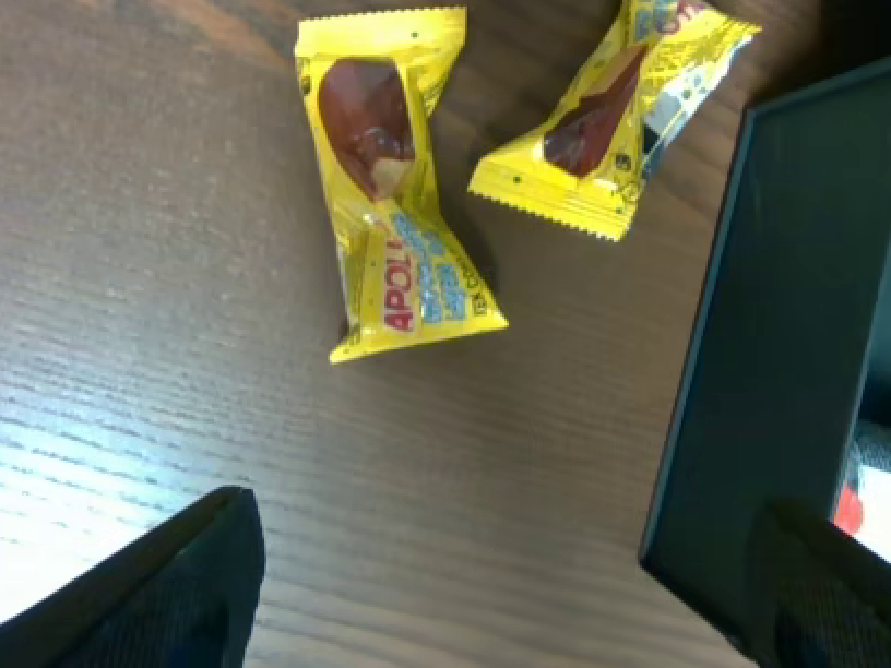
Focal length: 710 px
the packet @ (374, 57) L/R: Left.
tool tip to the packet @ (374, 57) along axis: 5.9 in.
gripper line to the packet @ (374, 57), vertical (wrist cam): 1.5 in up.
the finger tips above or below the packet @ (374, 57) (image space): Below.
